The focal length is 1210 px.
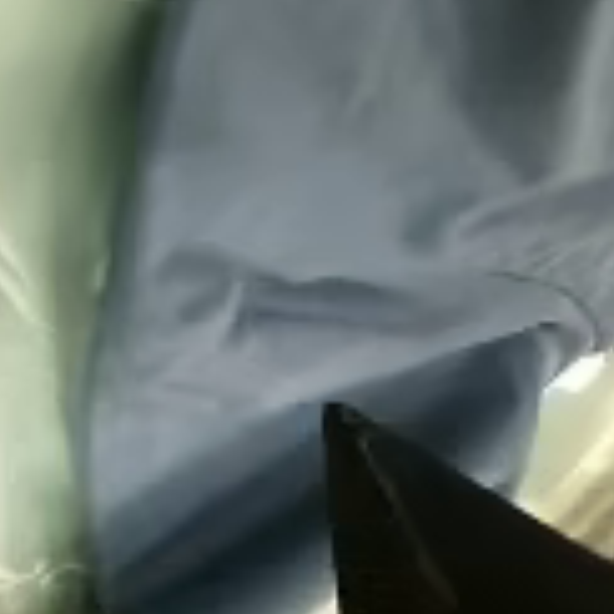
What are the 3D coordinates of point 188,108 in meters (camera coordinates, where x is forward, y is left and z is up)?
(0.187, 0.018, 0.031)

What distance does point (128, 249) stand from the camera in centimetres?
20.0

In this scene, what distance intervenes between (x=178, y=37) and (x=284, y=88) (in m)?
0.033

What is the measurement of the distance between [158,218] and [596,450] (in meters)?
0.393

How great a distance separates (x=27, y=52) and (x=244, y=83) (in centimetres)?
4.6

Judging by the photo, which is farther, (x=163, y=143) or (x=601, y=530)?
(x=601, y=530)

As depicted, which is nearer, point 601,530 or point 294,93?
point 294,93

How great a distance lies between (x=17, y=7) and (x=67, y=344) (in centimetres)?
7.5

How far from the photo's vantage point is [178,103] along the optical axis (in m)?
0.184

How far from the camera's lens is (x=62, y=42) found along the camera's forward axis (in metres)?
0.160

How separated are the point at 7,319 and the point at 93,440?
1.99 inches

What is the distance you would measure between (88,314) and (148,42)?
55mm

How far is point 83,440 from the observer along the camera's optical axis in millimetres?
236

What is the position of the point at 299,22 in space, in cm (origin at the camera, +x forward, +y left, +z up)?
(19.4, 0.1, 4.6)

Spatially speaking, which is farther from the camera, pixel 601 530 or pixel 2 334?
pixel 601 530

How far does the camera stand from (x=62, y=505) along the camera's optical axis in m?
0.250

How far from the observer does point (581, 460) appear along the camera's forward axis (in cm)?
54.8

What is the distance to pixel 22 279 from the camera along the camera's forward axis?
0.188 meters

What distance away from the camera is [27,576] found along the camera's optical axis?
0.855ft

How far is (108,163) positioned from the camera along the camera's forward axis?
0.603 feet

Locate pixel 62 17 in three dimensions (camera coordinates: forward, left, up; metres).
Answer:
(0.157, 0.032, 0.038)
